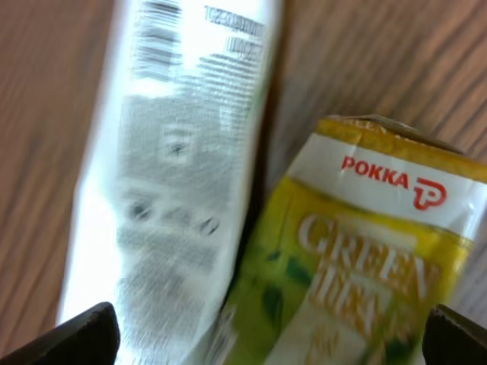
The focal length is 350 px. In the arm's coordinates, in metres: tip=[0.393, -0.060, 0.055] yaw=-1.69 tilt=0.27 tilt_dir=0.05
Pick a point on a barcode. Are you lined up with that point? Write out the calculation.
Barcode: pixel (157, 39)
Going straight down, the gripper lands at: (276, 250)
Offset right in the picture ≈ -0.033 m
Offset up in the picture ≈ 0.078 m
Picture right, in the arm's axes = (cos(yaw), sin(yaw)) = (cos(-1.69), sin(-1.69)) = (-0.119, -0.993)
Picture up, in the arm's axes = (-sin(yaw), cos(yaw)) = (0.993, -0.119)
Move = offset right · picture right + offset up · picture up = -0.033 · (-0.119, -0.993) + 0.078 · (0.993, -0.119) = (0.081, 0.023) m
Target = tip + move = (0.393, -0.060) + (0.081, 0.023) = (0.474, -0.037) m
Distance to move = √(0.081² + 0.023²) = 0.084 m
Lined up (within 0.02 m)? 0.084 ≥ 0.02, so no
